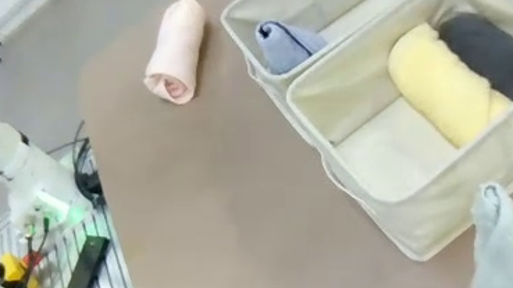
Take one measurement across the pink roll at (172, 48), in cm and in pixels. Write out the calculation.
Physical size ≈ 7.7 cm
Opposite edges: (156, 46), (197, 52)
Size in pixels = √((197 - 156)² + (52 - 46)²) = 41 px
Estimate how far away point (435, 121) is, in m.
0.578
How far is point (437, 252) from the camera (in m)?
0.539
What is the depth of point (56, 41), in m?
3.557
